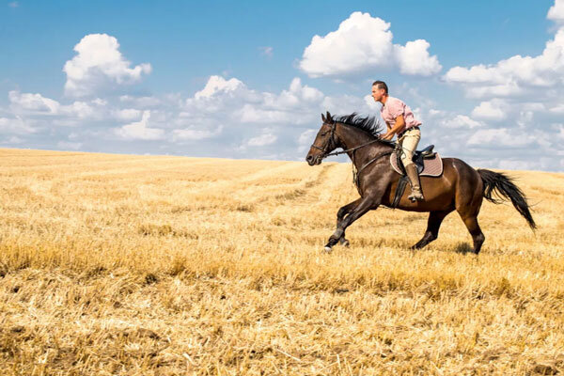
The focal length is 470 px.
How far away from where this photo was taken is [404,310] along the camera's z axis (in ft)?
18.2

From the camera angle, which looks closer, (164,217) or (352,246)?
(352,246)

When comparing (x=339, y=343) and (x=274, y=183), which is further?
(x=274, y=183)

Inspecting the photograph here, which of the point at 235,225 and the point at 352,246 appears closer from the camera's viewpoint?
the point at 352,246

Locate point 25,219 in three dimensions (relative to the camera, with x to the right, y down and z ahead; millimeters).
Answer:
(-6759, 831, 12461)

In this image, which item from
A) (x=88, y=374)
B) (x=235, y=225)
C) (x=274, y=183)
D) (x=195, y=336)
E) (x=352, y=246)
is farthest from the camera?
(x=274, y=183)

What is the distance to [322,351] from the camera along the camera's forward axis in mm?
4371

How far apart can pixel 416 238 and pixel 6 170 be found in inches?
1115

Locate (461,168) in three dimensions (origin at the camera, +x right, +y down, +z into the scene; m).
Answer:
(3.79, -0.41, 9.98)

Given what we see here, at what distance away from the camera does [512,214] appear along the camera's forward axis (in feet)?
67.3

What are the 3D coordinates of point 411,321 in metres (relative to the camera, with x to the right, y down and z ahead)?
(1.43, 1.47, 5.22)

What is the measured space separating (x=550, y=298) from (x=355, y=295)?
108 inches

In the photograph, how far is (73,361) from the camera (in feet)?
13.3

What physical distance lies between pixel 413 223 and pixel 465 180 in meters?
8.55

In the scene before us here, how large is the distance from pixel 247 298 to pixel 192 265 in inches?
48.8

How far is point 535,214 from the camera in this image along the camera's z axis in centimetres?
2067

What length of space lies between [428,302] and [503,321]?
918 mm

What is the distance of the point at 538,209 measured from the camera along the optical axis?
22.4m

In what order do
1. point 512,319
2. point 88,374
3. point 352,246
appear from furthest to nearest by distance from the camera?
1. point 352,246
2. point 512,319
3. point 88,374

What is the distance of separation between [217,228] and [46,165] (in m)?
33.0

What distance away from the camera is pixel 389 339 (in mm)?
4703

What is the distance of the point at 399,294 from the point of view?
20.5 ft

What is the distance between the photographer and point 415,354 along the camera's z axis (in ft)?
14.2
